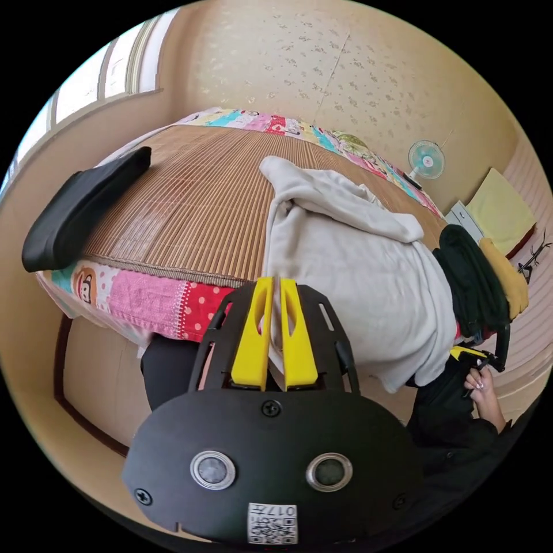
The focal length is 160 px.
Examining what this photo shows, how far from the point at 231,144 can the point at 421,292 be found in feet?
3.542

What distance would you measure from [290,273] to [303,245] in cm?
9.2

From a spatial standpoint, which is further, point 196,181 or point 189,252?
point 196,181

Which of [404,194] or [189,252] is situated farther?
[404,194]

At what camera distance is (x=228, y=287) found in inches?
11.88

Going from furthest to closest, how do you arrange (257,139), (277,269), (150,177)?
1. (257,139)
2. (150,177)
3. (277,269)

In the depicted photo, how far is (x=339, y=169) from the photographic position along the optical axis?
78.5 centimetres

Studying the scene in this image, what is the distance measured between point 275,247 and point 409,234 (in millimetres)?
599

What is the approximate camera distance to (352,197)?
53.8 cm

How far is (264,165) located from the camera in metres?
0.488

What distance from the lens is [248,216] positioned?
0.398 metres

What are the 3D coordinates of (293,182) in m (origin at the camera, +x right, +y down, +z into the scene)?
(0.042, -0.284, 0.414)

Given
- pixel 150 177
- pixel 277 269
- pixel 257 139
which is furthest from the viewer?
pixel 257 139

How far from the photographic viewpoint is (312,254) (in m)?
0.359

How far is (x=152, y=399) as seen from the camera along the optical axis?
0.220 m

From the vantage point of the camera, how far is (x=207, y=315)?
281mm

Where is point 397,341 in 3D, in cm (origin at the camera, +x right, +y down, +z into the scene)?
(31.7, 15.7, 35.2)

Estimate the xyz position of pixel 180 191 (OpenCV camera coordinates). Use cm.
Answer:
(-30.7, -28.4, 40.9)

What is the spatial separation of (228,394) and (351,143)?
2181mm

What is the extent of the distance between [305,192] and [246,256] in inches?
9.23

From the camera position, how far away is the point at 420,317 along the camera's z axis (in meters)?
0.366

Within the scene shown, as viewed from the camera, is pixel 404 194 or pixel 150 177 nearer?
pixel 150 177

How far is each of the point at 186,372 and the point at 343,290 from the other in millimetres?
360
